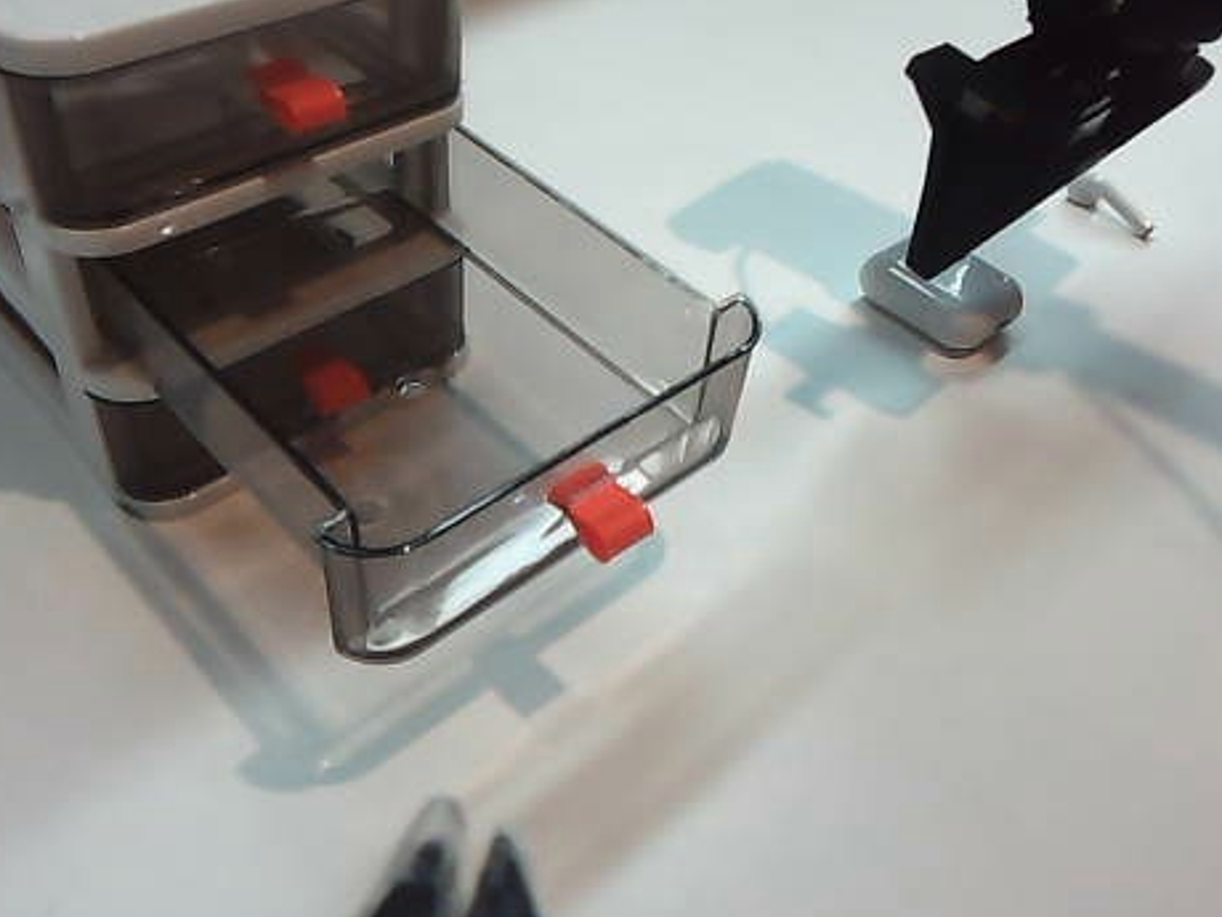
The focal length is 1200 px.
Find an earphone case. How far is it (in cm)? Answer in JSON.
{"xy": [936, 301], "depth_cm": 44.9}
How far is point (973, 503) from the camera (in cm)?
39.8
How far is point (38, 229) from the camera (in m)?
0.307
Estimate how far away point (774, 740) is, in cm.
32.7
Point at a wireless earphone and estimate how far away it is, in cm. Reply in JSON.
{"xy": [1114, 203], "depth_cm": 52.9}
